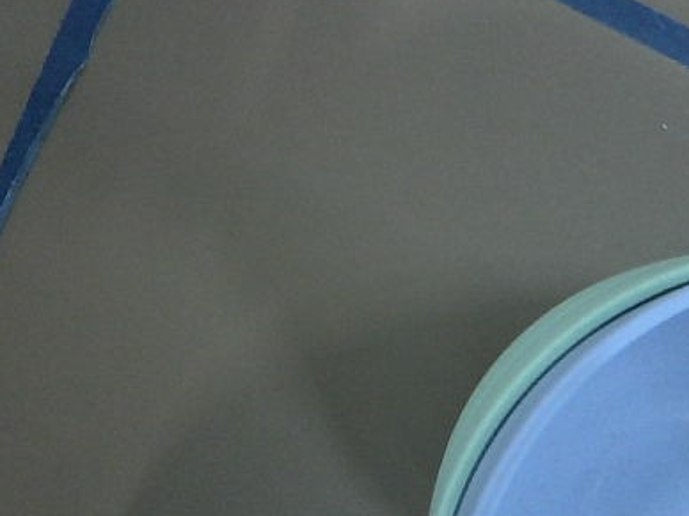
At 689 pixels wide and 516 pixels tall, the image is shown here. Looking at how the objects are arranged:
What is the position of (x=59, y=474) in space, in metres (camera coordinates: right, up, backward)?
(-0.079, -0.060, -0.235)

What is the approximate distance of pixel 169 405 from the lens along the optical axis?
0.766ft

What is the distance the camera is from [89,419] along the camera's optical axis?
0.233 metres

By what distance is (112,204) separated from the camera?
0.734 feet

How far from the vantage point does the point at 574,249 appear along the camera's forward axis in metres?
0.231

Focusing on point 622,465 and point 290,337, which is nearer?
point 622,465

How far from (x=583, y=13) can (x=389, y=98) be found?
0.058 metres

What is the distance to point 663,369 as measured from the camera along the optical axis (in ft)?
0.651

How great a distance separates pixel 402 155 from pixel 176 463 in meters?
0.107

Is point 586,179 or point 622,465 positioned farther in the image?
point 586,179

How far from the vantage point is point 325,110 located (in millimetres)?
222

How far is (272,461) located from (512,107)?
12.0 centimetres

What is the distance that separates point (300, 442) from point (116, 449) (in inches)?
2.01

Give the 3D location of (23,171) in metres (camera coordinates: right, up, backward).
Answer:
(-0.084, 0.023, -0.221)

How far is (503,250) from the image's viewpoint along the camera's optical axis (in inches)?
9.07

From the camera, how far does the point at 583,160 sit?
227 mm

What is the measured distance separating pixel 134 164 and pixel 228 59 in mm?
38

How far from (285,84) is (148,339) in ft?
0.260

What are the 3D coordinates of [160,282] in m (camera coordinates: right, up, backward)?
(-0.050, -0.007, -0.228)

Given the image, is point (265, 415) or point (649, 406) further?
point (265, 415)

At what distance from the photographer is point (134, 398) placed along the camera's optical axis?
0.233m
